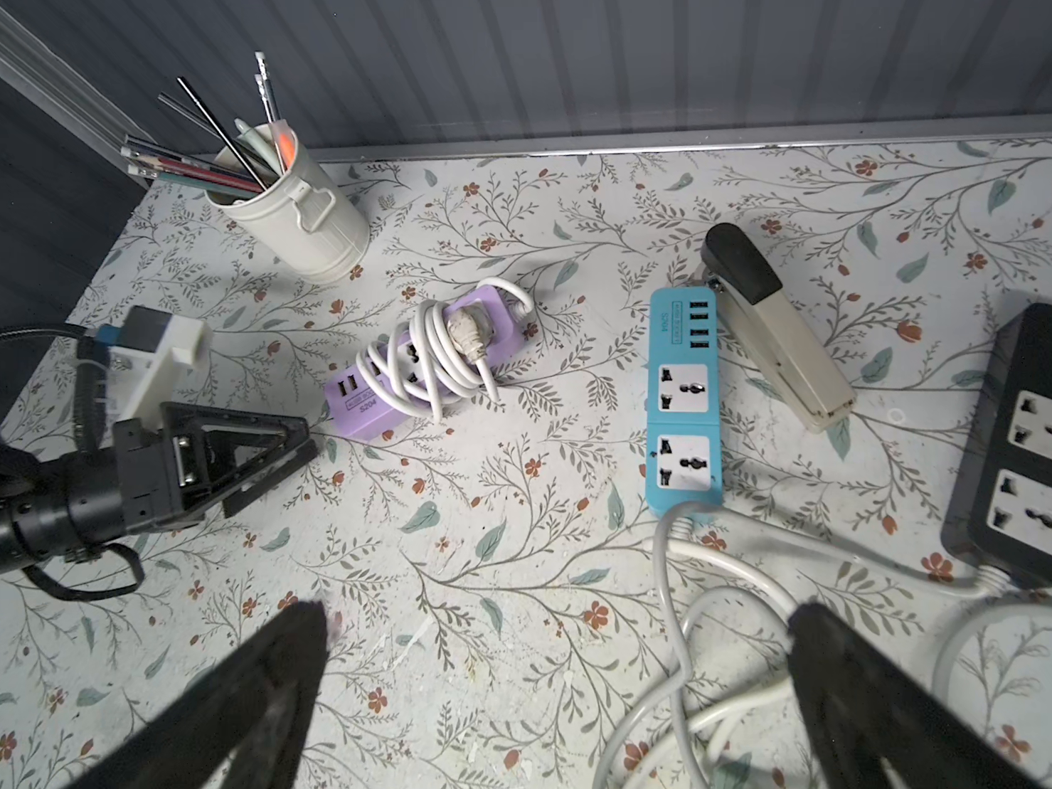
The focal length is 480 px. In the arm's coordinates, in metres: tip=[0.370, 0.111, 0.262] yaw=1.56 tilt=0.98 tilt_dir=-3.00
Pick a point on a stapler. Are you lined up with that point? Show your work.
Stapler: at (760, 316)
Where the gripper would land if lowered straight down: (650, 637)
Error right in the image ≈ 0.093 m
Error up in the image ≈ 0.180 m
Image right, in the arm's axes = (cos(yaw), sin(yaw)) = (cos(1.56), sin(1.56)) = (0.011, 1.000)
Image up, in the arm's axes = (-sin(yaw), cos(yaw)) = (-1.000, 0.011)
Move = error right · image right + error up · image up = 0.093 · (0.011, 1.000) + 0.180 · (-1.000, 0.011) = (-0.179, 0.095) m
New position = tip + move = (0.370, 0.111) + (-0.179, 0.095) = (0.191, 0.206) m
Distance to move = √((-0.179)² + 0.095²) = 0.203 m
Lined up (within 0.02 m)? 0.203 ≥ 0.02, so no
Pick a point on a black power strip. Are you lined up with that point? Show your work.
Black power strip: at (1016, 521)
Where the gripper would land if lowered straight down: (650, 637)
Error right in the image ≈ 0.206 m
Error up in the image ≈ 0.053 m
Image right, in the arm's axes = (cos(yaw), sin(yaw)) = (cos(1.56), sin(1.56)) = (0.011, 1.000)
Image up, in the arm's axes = (-sin(yaw), cos(yaw)) = (-1.000, 0.011)
Move = error right · image right + error up · image up = 0.206 · (0.011, 1.000) + 0.053 · (-1.000, 0.011) = (-0.051, 0.207) m
New position = tip + move = (0.370, 0.111) + (-0.051, 0.207) = (0.319, 0.318) m
Distance to move = √((-0.051)² + 0.207²) = 0.213 m
Lined up (within 0.02 m)? 0.213 ≥ 0.02, so no
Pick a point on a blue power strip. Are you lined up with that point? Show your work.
Blue power strip: at (684, 363)
Where the gripper would land if lowered straight down: (650, 637)
Error right in the image ≈ 0.039 m
Error up in the image ≈ 0.161 m
Image right, in the arm's axes = (cos(yaw), sin(yaw)) = (cos(1.56), sin(1.56)) = (0.011, 1.000)
Image up, in the arm's axes = (-sin(yaw), cos(yaw)) = (-1.000, 0.011)
Move = error right · image right + error up · image up = 0.039 · (0.011, 1.000) + 0.161 · (-1.000, 0.011) = (-0.161, 0.041) m
New position = tip + move = (0.370, 0.111) + (-0.161, 0.041) = (0.209, 0.152) m
Distance to move = √((-0.161)² + 0.041²) = 0.166 m
Lined up (within 0.02 m)? 0.166 ≥ 0.02, so no
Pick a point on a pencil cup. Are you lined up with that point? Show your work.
Pencil cup: at (300, 218)
Where the gripper would land if lowered straight down: (650, 637)
Error right in the image ≈ -0.280 m
Error up in the image ≈ 0.306 m
Image right, in the arm's axes = (cos(yaw), sin(yaw)) = (cos(1.56), sin(1.56)) = (0.011, 1.000)
Image up, in the arm's axes = (-sin(yaw), cos(yaw)) = (-1.000, 0.011)
Move = error right · image right + error up · image up = -0.280 · (0.011, 1.000) + 0.306 · (-1.000, 0.011) = (-0.309, -0.277) m
New position = tip + move = (0.370, 0.111) + (-0.309, -0.277) = (0.061, -0.166) m
Distance to move = √((-0.309)² + (-0.277)²) = 0.415 m
Lined up (within 0.02 m)? 0.415 ≥ 0.02, so no
